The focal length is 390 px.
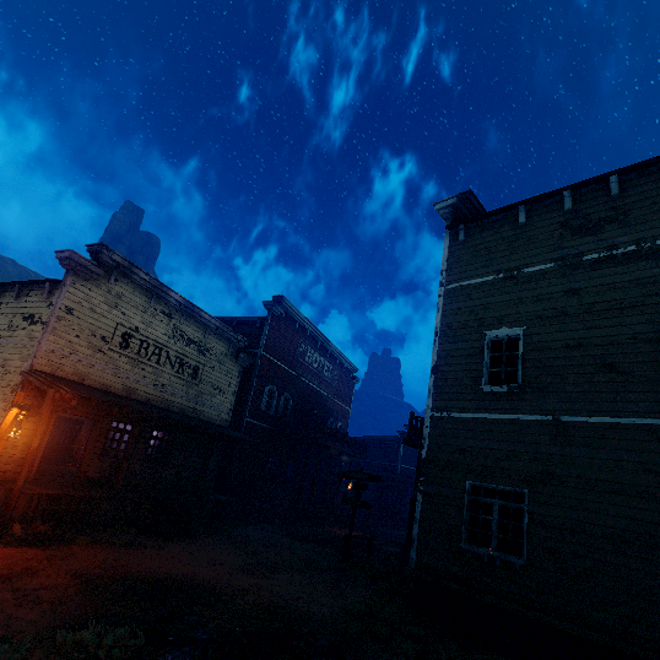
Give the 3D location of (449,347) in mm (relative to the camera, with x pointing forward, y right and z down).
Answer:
(11500, 3446, 550)

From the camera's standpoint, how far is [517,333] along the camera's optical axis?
10313 mm

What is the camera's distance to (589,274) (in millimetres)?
9763

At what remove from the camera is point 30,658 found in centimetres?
456

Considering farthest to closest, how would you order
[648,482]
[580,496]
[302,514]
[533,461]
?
[302,514], [533,461], [580,496], [648,482]

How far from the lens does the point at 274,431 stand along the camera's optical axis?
2393 cm

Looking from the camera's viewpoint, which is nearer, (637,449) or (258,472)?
(637,449)

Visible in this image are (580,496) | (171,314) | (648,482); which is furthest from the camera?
(171,314)

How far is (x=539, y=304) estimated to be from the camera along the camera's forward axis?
10259 millimetres

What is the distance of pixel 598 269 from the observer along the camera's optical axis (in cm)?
966

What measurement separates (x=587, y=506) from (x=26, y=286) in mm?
17418

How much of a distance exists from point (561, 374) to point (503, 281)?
10.2 feet

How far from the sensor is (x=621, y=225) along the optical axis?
973 cm

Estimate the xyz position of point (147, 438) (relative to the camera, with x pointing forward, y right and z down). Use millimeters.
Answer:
(15459, -7427, 4438)

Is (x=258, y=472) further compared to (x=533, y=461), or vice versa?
(x=258, y=472)

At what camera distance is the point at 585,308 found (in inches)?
374

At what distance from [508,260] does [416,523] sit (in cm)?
762

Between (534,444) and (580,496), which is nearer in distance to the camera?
(580,496)

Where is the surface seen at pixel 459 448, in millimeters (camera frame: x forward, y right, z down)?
(10147, 3347, 3104)

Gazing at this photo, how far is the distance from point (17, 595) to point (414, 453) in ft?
114

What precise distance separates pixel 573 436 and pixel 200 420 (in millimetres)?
14595

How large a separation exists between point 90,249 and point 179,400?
704 cm

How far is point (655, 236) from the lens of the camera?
30.0 ft
